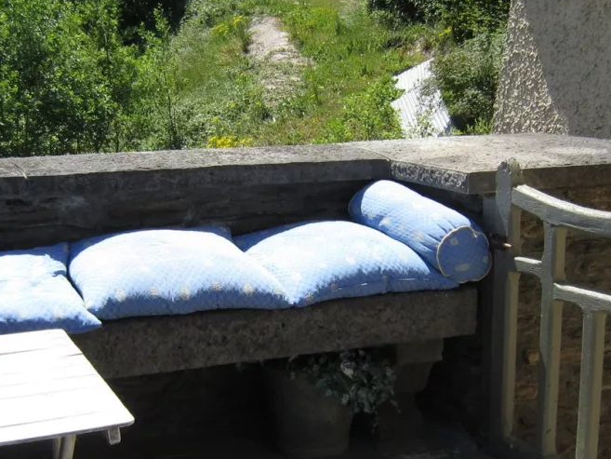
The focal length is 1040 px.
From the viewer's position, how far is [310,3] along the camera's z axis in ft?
77.1

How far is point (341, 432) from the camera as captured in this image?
4109 millimetres

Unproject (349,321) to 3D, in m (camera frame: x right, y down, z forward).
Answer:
(0.16, 0.33, 3.80)

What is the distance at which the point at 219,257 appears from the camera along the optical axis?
12.1 feet

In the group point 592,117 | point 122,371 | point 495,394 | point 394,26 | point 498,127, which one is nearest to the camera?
point 122,371

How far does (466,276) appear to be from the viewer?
3.96m

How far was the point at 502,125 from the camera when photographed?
767 centimetres

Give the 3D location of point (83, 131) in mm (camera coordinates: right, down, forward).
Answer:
(-2489, -1093, 11524)

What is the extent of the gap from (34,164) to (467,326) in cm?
183

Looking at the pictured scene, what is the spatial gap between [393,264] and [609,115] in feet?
10.2

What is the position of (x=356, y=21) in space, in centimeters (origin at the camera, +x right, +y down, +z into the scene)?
(94, -386, 1937)

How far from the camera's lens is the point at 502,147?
4607mm

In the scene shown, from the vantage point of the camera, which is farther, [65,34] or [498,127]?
[65,34]

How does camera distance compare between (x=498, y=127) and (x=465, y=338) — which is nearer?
(x=465, y=338)

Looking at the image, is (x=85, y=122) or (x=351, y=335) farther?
(x=85, y=122)

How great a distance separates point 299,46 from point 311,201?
14513mm

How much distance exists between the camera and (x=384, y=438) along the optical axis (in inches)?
168

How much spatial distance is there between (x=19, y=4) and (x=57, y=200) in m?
8.32

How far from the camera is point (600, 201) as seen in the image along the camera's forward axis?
4.22 m

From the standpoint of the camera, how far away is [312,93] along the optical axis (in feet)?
50.1

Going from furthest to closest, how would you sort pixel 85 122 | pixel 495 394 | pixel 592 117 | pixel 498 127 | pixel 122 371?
pixel 85 122 → pixel 498 127 → pixel 592 117 → pixel 495 394 → pixel 122 371

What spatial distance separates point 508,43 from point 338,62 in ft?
31.1

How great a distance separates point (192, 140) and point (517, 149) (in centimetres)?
929
